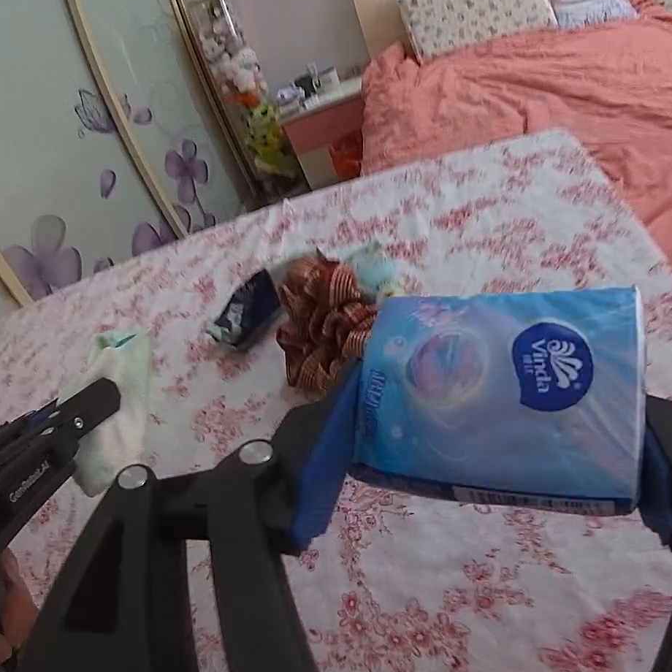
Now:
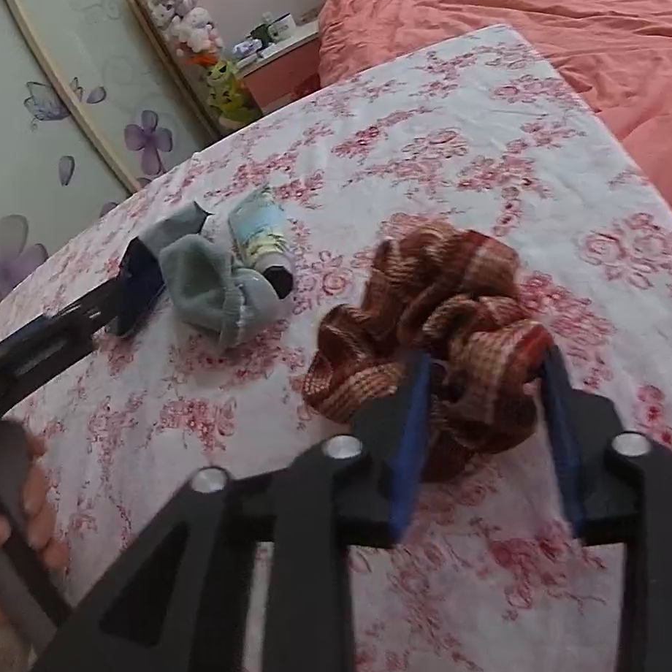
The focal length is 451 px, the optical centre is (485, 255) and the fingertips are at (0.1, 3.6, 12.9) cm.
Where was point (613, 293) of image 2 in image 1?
[648, 341]
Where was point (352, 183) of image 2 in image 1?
[454, 252]
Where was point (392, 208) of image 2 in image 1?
[491, 275]
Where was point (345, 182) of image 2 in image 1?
[448, 251]
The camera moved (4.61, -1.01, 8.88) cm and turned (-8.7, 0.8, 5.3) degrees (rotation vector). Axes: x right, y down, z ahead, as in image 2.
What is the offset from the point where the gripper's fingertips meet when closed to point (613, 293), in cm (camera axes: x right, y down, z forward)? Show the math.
Same point in image 1: (648, 341)
Lens distortion: too large to triangulate
Depth by eye ≈ 16.1 cm
Right of the camera = (x - centre x) × depth / focal length = (613 - 485) × 16.1 / 451 = 4.6 cm
Down from the camera = (y - centre y) × depth / focal length = (293 - 255) × 16.1 / 451 = 1.4 cm
From the fingertips = (right, down, depth) - fingertips = (4.6, 1.4, 16.1) - (0.1, 3.6, 12.9) = (4.5, -2.2, 3.2) cm
Between the fingers? no
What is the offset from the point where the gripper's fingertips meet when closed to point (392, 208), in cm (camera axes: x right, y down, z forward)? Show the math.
Same point in image 1: (491, 275)
Lens distortion: small
Without the rotation = (491, 275) rotated by (8.7, -0.8, -5.3) degrees = (483, 206)
Parallax in x = 483 - 392 = 91 px
Pixels from centre = 483 - 485 = -2 px
Depth = (focal length × move right - pixels from centre × move ahead) / parallax = (451 × 4.61 - (-2) × 8.88) / 91 = (2079.11 - (-17.76)) / 91 = 2096.87 / 91 = 23.0 cm
Right of the camera ≈ -4.9 cm
Down from the camera ≈ -2.5 cm
From the fingertips = (right, down, depth) - fingertips = (-4.9, -2.5, 23.0) - (0.1, 3.6, 12.9) = (-5.0, -6.1, 10.1) cm
Between the fingers? no
